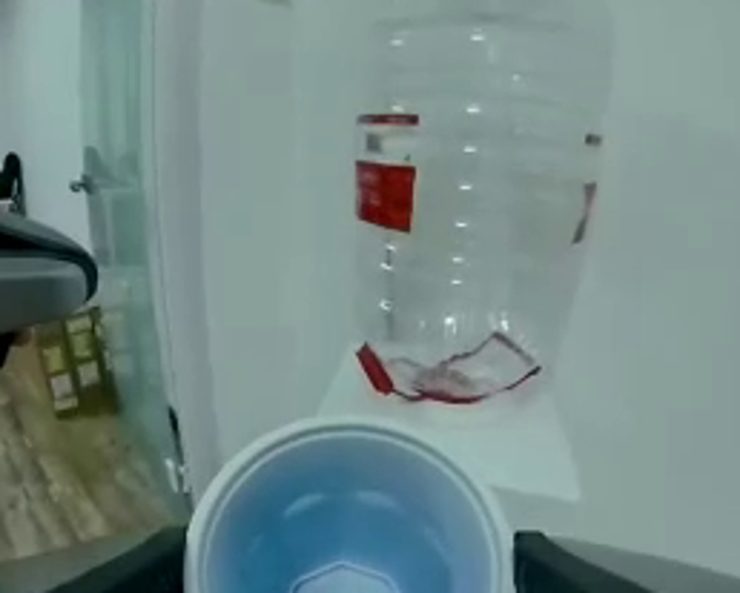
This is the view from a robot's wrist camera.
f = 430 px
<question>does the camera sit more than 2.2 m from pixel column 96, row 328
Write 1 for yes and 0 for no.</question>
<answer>0</answer>
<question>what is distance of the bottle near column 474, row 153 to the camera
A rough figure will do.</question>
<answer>0.34 m.</answer>
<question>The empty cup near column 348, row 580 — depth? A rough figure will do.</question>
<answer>0.09 m.</answer>
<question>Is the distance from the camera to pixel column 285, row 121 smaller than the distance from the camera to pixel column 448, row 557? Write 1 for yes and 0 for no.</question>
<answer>0</answer>
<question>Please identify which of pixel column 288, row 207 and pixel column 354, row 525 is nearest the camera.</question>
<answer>Pixel column 354, row 525.</answer>
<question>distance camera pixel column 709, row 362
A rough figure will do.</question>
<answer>0.49 m.</answer>
